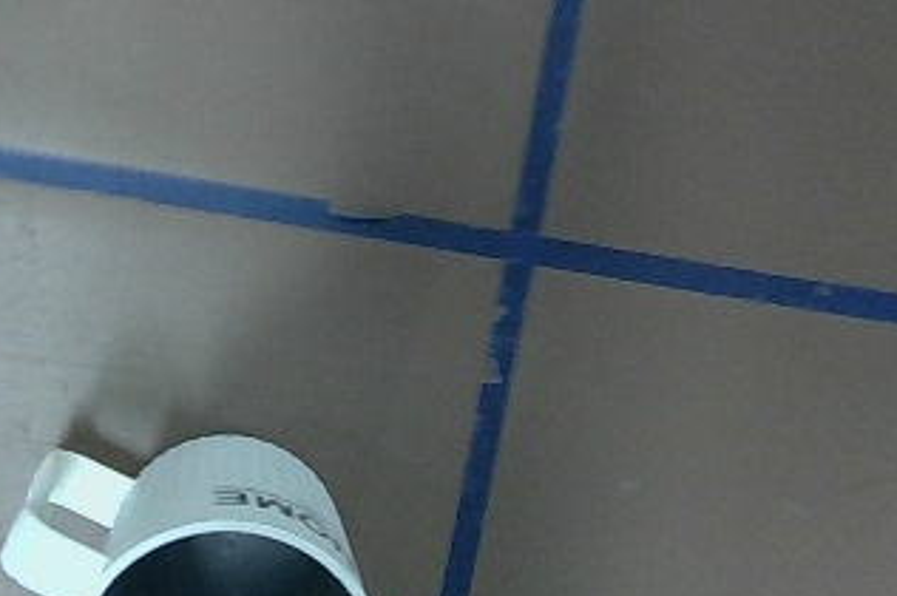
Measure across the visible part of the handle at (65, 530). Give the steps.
Physical size: about 4.2 cm
Opposite edges: (40, 595), (92, 463)
Apparent size = sqrt((92 - 40)^2 + (595 - 463)^2) = 142 px
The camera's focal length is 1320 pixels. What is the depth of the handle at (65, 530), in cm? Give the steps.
Distance = focal length * physical size / apparent size = 1320 * 4.2 / 142 = 39.0 cm
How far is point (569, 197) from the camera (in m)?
0.370
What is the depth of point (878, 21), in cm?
36.1
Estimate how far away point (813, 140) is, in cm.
36.9
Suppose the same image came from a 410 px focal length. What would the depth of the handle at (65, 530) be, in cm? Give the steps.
Distance = focal length * physical size / apparent size = 410 * 4.2 / 142 = 12.1 cm
